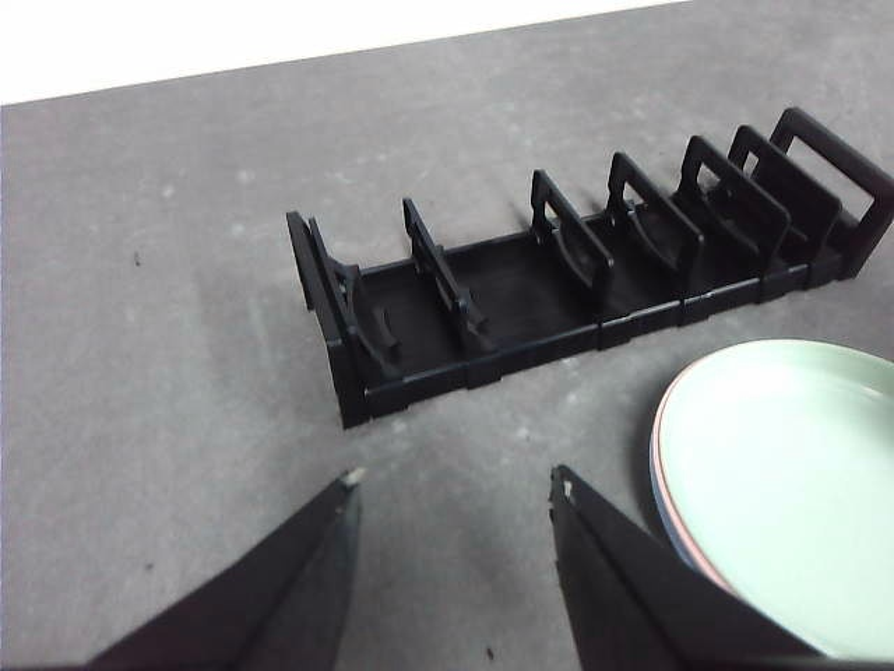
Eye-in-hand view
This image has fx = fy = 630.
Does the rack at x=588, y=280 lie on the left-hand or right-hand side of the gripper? Pretty sure it's right.
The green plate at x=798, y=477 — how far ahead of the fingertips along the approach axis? About 21.3cm.
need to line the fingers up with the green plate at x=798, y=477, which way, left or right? Right, that's it.
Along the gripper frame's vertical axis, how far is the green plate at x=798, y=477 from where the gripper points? You'd move 13.5cm down.
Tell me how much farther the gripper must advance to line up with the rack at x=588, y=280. 30.4cm ahead.
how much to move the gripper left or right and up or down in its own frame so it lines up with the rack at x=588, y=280 Go 8.7cm right and 4.2cm down.
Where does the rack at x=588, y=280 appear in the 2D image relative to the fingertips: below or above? In the 2D image, the rack at x=588, y=280 is above the fingertips.
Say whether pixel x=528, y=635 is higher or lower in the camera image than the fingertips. Pixel x=528, y=635 is lower in the camera image.
